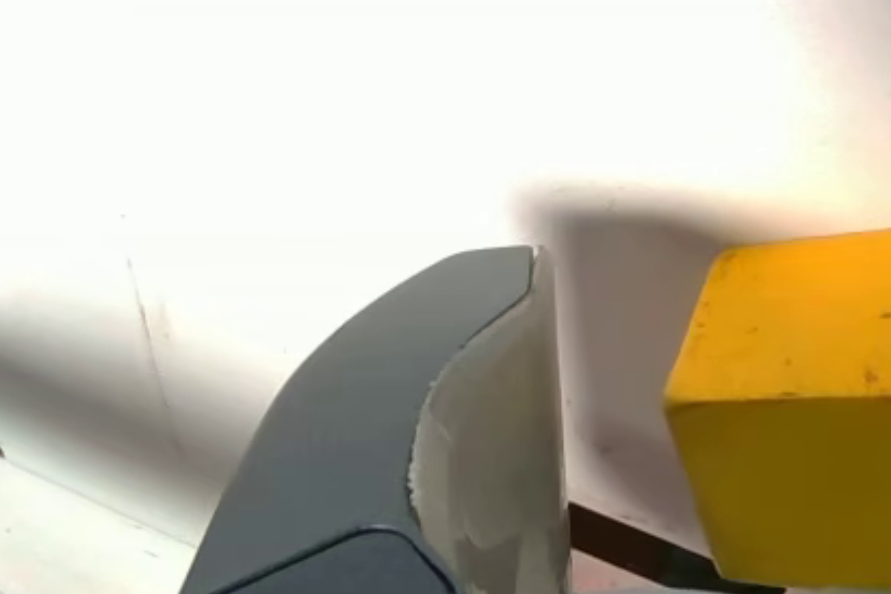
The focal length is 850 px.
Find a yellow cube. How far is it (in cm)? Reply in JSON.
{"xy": [844, 397], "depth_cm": 10.5}
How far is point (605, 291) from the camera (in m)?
0.162
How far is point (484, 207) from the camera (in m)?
0.160
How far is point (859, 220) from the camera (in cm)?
13.4
